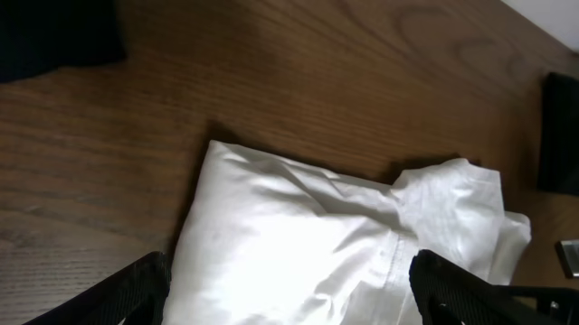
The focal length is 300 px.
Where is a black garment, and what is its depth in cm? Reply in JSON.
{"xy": [559, 140], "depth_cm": 48.3}
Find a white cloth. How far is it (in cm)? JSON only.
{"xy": [304, 236], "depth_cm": 22.3}
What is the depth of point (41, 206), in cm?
18.1
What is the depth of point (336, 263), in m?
0.242
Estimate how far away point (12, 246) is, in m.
0.175
